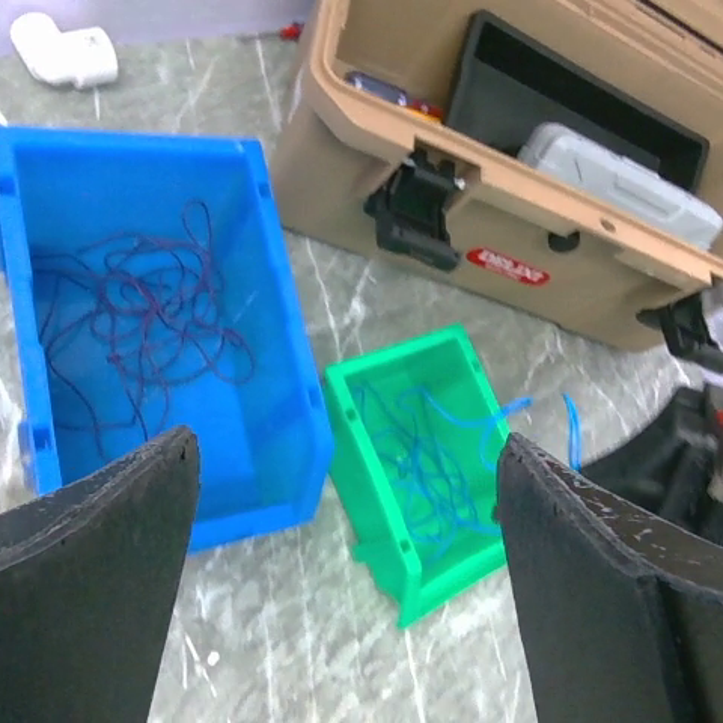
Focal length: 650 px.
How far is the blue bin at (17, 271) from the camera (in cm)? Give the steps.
True size: about 15.1 cm
Edges: (17, 350), (302, 309)
Apparent size = sqrt((302 - 17)^2 + (350 - 309)^2) = 288 px
Depth = focal length * true size / apparent size = 650 * 15.1 / 288 = 34.1 cm
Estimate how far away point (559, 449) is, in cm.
59.1
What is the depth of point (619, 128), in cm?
61.9
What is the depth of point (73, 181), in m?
0.384
